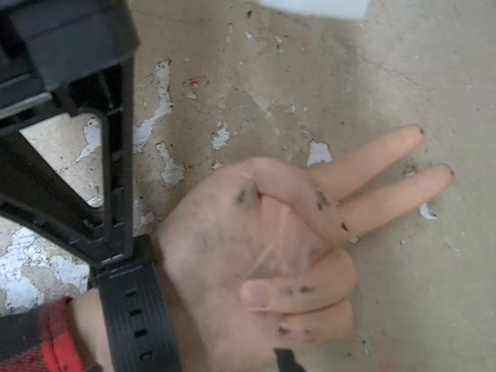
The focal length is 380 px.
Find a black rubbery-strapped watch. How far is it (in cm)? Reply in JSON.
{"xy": [134, 306], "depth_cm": 13.3}
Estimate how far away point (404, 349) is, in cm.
22.9
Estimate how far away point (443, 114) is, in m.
0.265
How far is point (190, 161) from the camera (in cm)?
22.1
